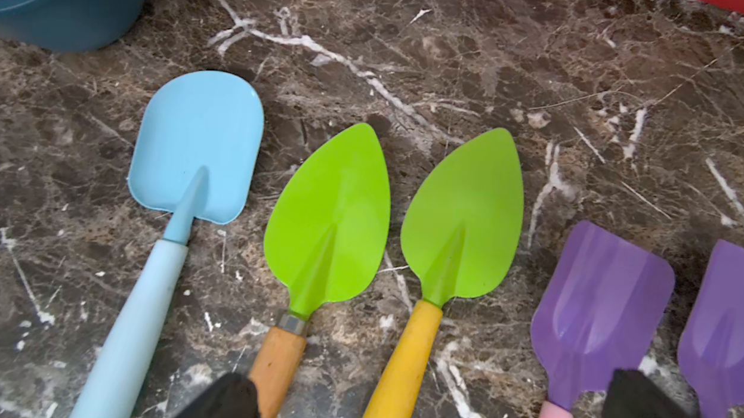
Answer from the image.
If the purple shovel at 598,297 were packed so it is in the same image column as the blue shovel at 197,149, would that mean pushing it left?
Options: yes | no
yes
If y counts upward from the bottom of the image, does min(y of the blue shovel at 197,149, y of the purple shovel at 598,297) equal the y of the blue shovel at 197,149?
Options: no | yes
no
Looking from the camera, where would a wedge on the purple shovel at 598,297 stop it from drifting sideways into the blue shovel at 197,149, left or right?
Options: left | right
left
